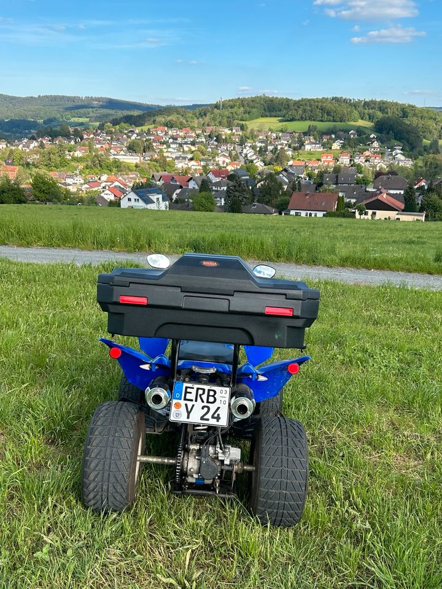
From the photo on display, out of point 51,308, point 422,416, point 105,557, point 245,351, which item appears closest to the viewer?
point 105,557

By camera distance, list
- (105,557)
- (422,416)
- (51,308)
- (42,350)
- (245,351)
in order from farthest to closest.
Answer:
(51,308) → (42,350) → (422,416) → (245,351) → (105,557)

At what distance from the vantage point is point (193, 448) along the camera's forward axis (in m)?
2.28

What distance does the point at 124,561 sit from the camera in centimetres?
207

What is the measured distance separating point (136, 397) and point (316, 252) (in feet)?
32.6

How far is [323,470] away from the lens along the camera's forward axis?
278 cm

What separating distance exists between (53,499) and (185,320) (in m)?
1.24

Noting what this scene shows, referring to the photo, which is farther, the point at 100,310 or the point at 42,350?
the point at 100,310

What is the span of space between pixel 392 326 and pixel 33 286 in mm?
5003

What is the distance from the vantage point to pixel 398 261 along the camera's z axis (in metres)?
12.1

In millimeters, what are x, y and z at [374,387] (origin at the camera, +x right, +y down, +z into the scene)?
(1325, 801, 3961)

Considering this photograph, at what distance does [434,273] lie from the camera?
11.7 meters

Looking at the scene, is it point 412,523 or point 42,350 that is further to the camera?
point 42,350

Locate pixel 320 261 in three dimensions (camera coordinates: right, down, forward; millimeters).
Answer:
(2644, -871, 12188)

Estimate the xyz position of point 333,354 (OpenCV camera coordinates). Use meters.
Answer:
(1.17, 0.63, 4.76)

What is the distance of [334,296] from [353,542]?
17.9ft

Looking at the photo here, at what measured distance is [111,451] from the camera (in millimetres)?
2195

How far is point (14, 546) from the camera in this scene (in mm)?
2092

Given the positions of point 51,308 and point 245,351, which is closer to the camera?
point 245,351

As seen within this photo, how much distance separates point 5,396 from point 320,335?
334 centimetres

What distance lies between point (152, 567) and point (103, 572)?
212mm

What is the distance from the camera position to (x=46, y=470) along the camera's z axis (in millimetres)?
2643

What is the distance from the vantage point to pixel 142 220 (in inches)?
1118
